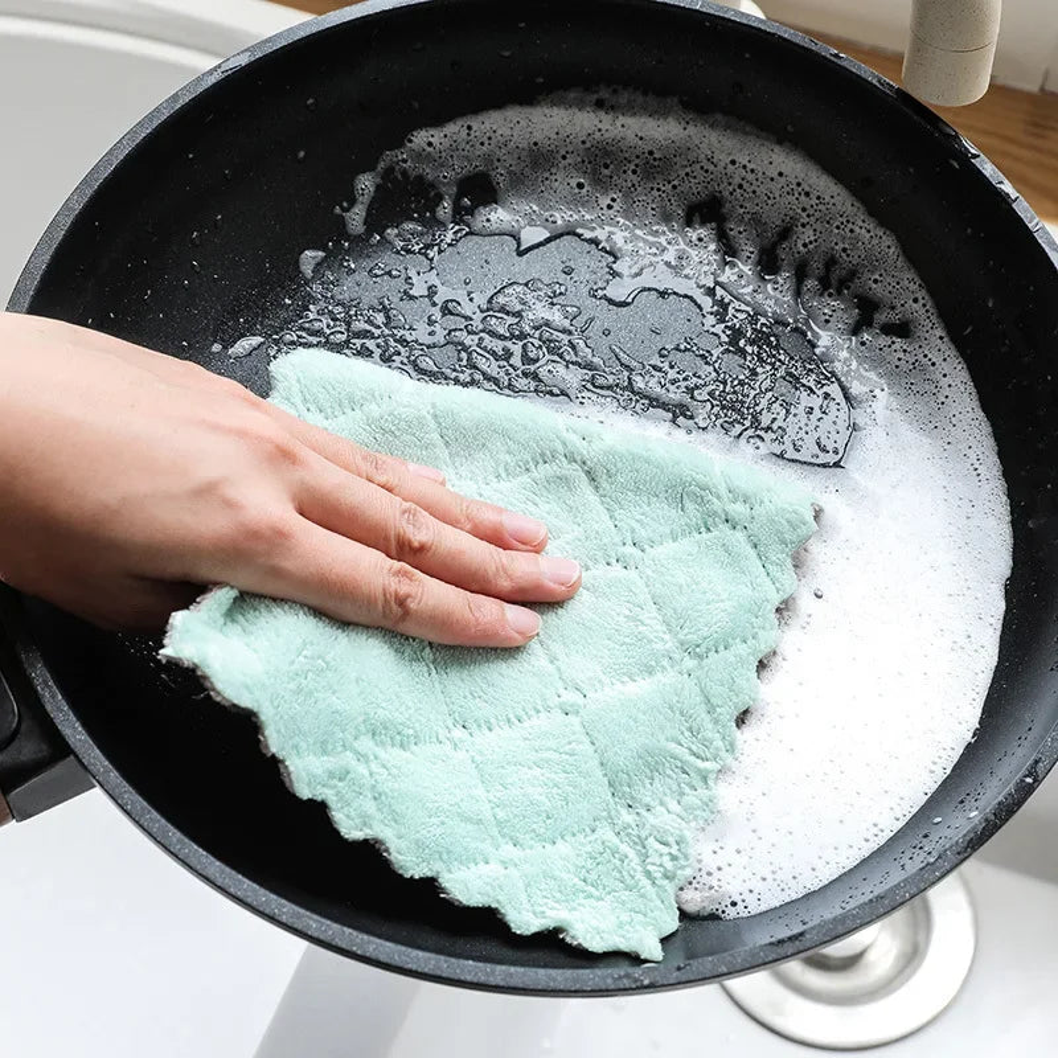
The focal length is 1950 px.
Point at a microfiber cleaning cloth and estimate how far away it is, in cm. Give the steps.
Pixel: (554, 709)
Opposite edges: (179, 614), (755, 693)
Apparent span = √((755 − 179)² + (693 − 614)²) = 581 px
Actual span ≈ 15.2 cm
Distance = focal length × actual span / apparent span = 1950 × 15.2 / 581 = 51.0 cm
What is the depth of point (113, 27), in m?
0.74
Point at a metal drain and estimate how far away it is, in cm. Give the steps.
Pixel: (870, 977)
Opposite edges: (759, 1022), (974, 930)
Apparent span = √((974 − 759)² + (1022 − 930)²) = 234 px
Actual span ≈ 8.7 cm
Distance = focal length × actual span / apparent span = 1950 × 8.7 / 234 = 72.5 cm
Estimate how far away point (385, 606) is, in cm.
49.7
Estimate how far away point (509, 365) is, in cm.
58.3
